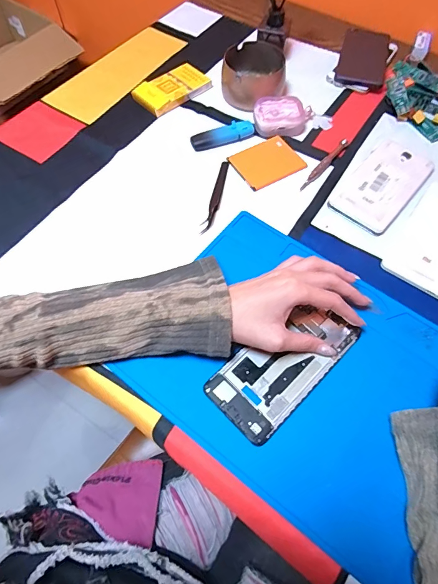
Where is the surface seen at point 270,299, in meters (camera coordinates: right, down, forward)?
(0.044, 0.006, 0.323)

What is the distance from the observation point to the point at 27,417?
42.21 inches

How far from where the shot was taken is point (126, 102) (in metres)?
0.536

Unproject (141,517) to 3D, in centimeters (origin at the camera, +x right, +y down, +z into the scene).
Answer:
(-8.8, 25.5, 42.5)

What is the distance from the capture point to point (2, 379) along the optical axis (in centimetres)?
109.6

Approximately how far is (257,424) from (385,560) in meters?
0.133

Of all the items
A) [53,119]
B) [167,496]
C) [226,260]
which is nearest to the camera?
[226,260]

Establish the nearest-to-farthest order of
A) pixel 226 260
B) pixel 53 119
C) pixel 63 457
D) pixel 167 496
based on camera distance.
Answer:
pixel 226 260 < pixel 167 496 < pixel 53 119 < pixel 63 457

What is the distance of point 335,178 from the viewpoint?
0.467 m

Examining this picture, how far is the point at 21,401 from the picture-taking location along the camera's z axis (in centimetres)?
107.9

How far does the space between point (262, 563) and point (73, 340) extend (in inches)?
12.13

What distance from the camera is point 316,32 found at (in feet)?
2.039

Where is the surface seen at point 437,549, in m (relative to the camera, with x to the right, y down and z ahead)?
(0.148, 0.174, 0.255)

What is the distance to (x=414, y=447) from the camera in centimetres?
29.5

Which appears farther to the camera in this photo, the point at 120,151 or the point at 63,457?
the point at 63,457

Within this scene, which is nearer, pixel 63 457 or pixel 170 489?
pixel 170 489

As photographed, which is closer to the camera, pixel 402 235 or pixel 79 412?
pixel 402 235

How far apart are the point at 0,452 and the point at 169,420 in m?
0.971

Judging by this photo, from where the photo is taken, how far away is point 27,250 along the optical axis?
43.0cm

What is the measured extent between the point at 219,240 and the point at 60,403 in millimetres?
887

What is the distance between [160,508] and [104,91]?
562 mm

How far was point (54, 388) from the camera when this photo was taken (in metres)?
1.085

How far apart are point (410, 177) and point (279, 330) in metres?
0.281
